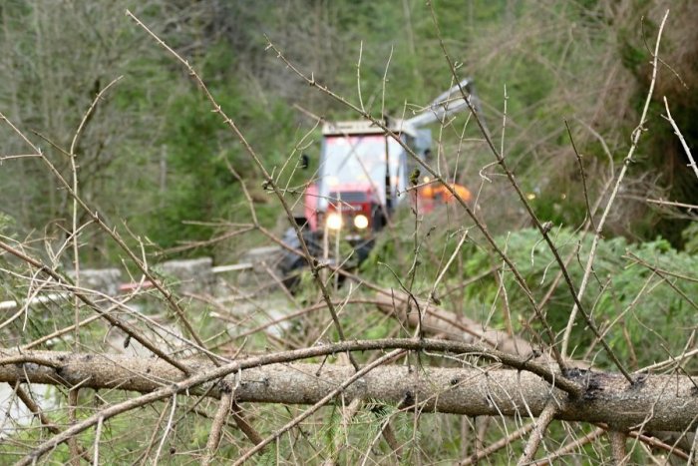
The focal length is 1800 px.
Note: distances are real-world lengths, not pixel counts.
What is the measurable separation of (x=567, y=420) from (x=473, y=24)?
137 feet

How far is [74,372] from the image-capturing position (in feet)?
21.9

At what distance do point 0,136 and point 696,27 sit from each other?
570 inches

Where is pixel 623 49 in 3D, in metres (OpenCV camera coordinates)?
(2.79, -1.86, 18.31)

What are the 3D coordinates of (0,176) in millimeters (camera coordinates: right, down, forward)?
(-5484, -894, 28375)

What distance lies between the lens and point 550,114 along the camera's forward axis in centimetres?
2206

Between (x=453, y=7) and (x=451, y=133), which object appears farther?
(x=453, y=7)

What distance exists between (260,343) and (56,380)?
4.07 metres

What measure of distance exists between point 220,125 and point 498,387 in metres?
36.7

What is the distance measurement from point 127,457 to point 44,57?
80.1 feet

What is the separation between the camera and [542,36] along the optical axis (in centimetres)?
2317

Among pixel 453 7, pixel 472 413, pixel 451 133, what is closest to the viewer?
pixel 472 413

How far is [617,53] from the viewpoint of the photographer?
19437 millimetres

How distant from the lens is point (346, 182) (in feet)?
99.1

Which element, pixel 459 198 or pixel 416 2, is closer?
pixel 459 198

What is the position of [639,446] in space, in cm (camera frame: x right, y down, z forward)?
(132, 97, 819)

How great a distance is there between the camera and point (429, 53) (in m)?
49.7

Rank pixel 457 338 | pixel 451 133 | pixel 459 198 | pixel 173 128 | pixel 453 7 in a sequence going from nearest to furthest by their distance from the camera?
pixel 459 198 < pixel 457 338 < pixel 451 133 < pixel 173 128 < pixel 453 7

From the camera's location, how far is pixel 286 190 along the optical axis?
5582 millimetres

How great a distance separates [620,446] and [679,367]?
58cm

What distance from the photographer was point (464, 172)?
66.3 feet

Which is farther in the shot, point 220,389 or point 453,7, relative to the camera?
point 453,7

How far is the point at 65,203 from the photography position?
3006 centimetres
